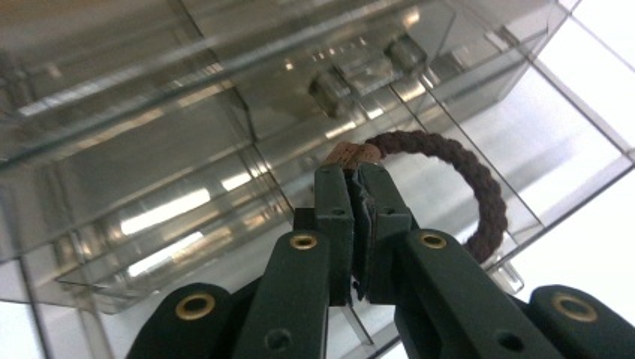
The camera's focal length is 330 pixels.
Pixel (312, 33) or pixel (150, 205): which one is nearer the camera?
Pixel (312, 33) is closer.
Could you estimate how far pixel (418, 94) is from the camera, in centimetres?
About 20.0 centimetres.
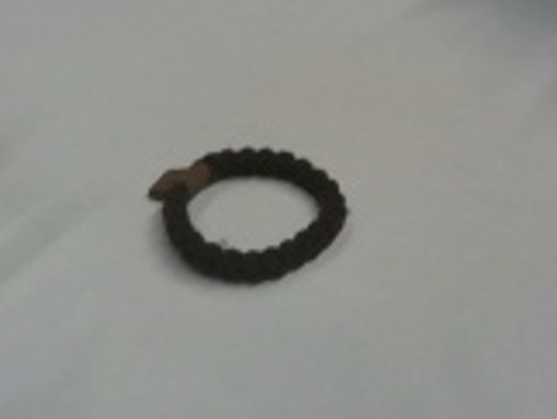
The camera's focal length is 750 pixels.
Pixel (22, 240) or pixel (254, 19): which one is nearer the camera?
Pixel (22, 240) is closer.
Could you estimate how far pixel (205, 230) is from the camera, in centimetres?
About 24.5 centimetres.
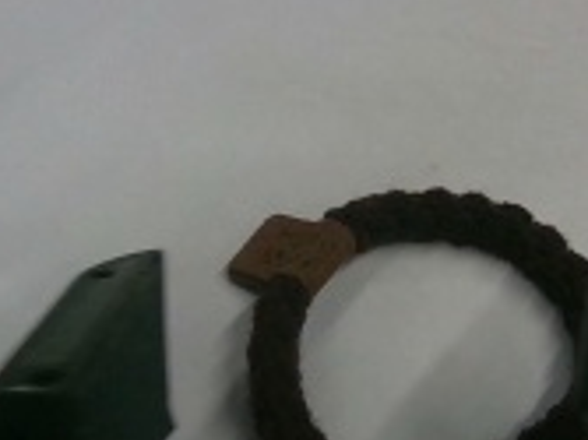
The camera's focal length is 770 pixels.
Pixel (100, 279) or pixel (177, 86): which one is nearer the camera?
Pixel (100, 279) is closer.
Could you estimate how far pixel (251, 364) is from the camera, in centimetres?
About 11.5 centimetres.
